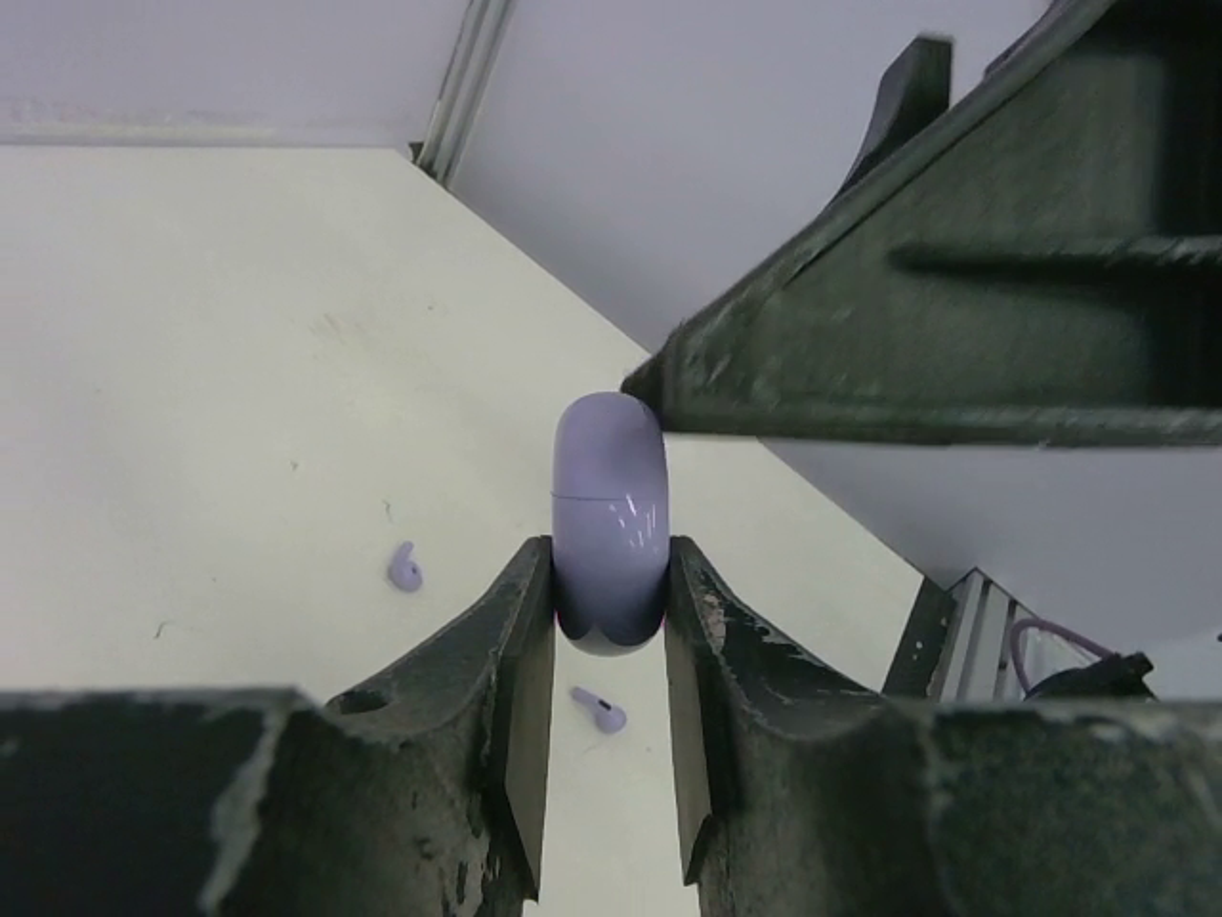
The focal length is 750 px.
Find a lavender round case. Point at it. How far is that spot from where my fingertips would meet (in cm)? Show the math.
Where the fingertips would meet: pixel (610, 553), depth ≈ 14.9 cm
Lavender round case: pixel (608, 463), depth ≈ 12.3 cm
Forward = object depth - fingertip depth = 12.3 - 14.9 = -2.6 cm
Right of the fingertips ≈ 0.0 cm
Down from the fingertips ≈ -1.8 cm
Straight-line distance = √(forward² + right² + down²) = √((-2.6)² + 0.0² + (-1.8)²) = 3.2 cm
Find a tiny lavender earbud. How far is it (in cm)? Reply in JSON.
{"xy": [405, 572], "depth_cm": 39.7}
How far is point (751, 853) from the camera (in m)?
0.06
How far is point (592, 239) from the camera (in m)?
0.81
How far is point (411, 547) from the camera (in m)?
0.42
